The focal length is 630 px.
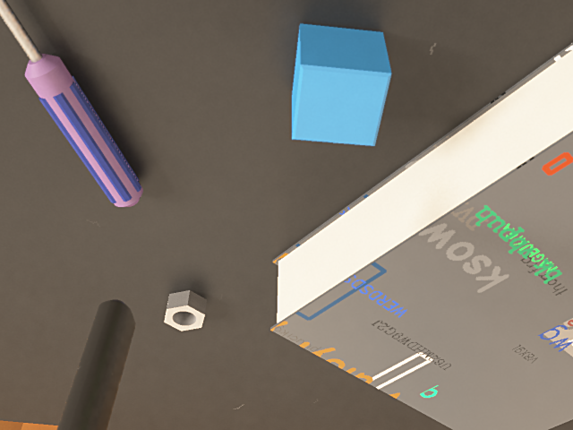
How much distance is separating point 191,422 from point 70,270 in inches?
5.19

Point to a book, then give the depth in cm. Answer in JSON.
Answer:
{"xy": [525, 238], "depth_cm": 19.8}

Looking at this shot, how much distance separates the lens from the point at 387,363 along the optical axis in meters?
0.248

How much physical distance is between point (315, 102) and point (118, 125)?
7.4cm

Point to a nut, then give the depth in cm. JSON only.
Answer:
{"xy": [187, 316], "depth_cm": 27.8}

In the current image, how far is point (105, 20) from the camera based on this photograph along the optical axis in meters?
0.186

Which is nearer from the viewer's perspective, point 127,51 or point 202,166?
point 127,51

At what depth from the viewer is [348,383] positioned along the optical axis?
32.3 cm

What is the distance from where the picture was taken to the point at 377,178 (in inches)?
8.93

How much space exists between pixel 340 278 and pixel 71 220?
10.5 centimetres

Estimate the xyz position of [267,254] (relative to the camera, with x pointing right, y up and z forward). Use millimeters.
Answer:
(-8, -16, 255)

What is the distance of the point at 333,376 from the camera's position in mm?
318

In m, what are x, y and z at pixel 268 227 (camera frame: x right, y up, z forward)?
(-0.007, -0.005, 0.244)

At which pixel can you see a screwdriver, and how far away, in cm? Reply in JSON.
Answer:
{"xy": [75, 116], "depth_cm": 19.6}

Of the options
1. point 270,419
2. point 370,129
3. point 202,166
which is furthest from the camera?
point 270,419

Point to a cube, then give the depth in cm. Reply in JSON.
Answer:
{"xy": [339, 85], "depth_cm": 17.1}

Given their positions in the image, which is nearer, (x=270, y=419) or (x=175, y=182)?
(x=175, y=182)

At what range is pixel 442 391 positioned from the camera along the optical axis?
0.263m

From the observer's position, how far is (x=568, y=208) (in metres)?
0.189

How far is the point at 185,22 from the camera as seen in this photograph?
0.186m

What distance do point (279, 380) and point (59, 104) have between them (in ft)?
0.608
